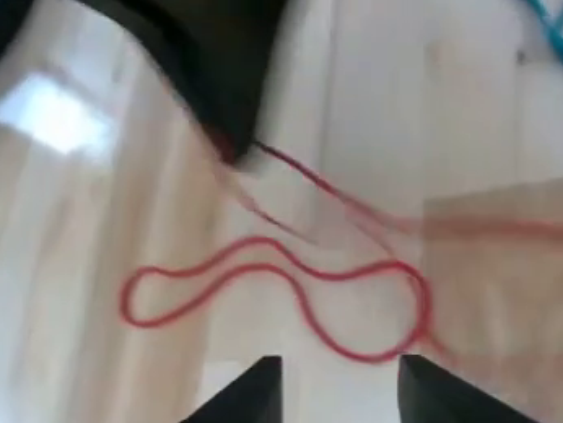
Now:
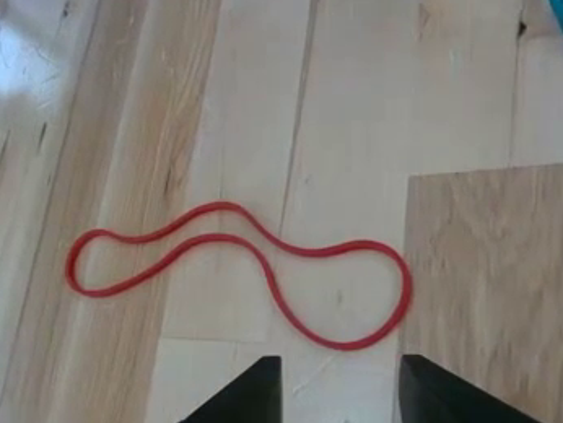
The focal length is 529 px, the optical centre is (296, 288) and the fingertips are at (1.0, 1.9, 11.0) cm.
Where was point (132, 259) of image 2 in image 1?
[178, 291]
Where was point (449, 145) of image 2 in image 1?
[460, 168]
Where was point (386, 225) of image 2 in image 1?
[404, 245]
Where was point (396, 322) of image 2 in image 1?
[417, 334]
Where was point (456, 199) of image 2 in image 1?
[469, 217]
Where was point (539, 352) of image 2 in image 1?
[551, 356]
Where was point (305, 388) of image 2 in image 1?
[336, 400]
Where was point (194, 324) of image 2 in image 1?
[235, 346]
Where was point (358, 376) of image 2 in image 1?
[384, 386]
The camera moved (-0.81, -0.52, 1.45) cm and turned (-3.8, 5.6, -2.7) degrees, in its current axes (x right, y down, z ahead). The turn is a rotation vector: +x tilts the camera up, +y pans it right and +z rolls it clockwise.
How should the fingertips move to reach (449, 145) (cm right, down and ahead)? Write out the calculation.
In image 1: (460, 168)
Lens distortion: small
Corrected for the turn = (460, 168) rotated by (3.8, -5.6, 2.7) degrees = (413, 141)
Shift in x = 413 - 449 = -36 px
Pixels from centre = 413 - 296 = 117 px
Depth = (focal length * move right - pixels from centre * move ahead) / shift = (529 * (-0.81) - 117 * 1.45) / (-36) = (-428.49 - 169.65) / (-36) = -598.14 / (-36) = 16.6 cm
Right of the camera = (x - centre x) * depth / focal length = (449 - 296) * 16.6 / 529 = 4.8 cm
Down from the camera = (y - centre y) * depth / focal length = (145 - 288) * 16.6 / 529 = -4.5 cm
Offset = (right, down, depth) - fingertips = (4.8, -4.5, 16.6) - (1.0, 1.9, 11.0) = (3.8, -6.4, 5.6) cm
Between the fingers? no
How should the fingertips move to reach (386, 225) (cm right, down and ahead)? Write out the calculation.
In image 1: (404, 245)
Lens distortion: small
Corrected for the turn = (404, 245) rotated by (3.8, -5.6, 2.7) degrees = (354, 214)
Shift in x = 354 - 386 = -32 px
Pixels from centre = 354 - 296 = 58 px
Depth = (focal length * move right - pixels from centre * move ahead) / shift = (529 * (-0.81) - 58 * 1.45) / (-32) = (-428.49 - 84.1) / (-32) = -512.59 / (-32) = 16.0 cm
Right of the camera = (x - centre x) * depth / focal length = (386 - 296) * 16.0 / 529 = 2.7 cm
Down from the camera = (y - centre y) * depth / focal length = (225 - 288) * 16.0 / 529 = -1.9 cm
Offset = (right, down, depth) - fingertips = (2.7, -1.9, 16.0) - (1.0, 1.9, 11.0) = (1.7, -3.8, 5.0) cm
Between the fingers? no
